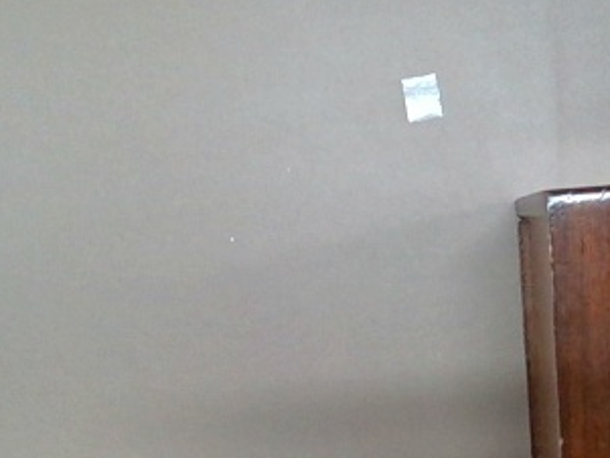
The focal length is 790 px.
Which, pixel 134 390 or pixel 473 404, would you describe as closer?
pixel 473 404

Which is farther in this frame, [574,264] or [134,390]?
[134,390]

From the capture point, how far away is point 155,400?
591mm

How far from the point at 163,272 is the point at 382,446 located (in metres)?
0.202

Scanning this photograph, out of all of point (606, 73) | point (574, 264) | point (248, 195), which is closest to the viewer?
point (574, 264)

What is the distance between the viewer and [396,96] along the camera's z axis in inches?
21.94

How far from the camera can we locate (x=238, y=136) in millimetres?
578

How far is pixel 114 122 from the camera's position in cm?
59.5

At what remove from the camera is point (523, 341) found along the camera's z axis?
53.9 centimetres

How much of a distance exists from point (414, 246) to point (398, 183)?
0.045 meters

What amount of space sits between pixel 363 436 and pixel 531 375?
0.429ft

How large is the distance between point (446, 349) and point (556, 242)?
236 mm

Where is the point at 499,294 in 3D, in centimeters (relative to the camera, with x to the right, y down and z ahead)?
(13.8, 4.6, 54.4)

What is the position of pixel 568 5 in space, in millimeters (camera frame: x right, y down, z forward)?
(180, -154, 535)

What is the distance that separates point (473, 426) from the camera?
547 mm

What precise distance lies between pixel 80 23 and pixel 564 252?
40.7 cm

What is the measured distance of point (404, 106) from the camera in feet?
1.825

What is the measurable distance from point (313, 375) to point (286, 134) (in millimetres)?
172

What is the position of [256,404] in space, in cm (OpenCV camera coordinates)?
(-3.5, 12.8, 57.7)

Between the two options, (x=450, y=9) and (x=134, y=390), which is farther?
(x=134, y=390)

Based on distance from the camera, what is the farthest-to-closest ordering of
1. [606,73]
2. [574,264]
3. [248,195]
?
[248,195]
[606,73]
[574,264]

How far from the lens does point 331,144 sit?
1.858 ft

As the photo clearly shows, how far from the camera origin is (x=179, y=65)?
0.586 meters
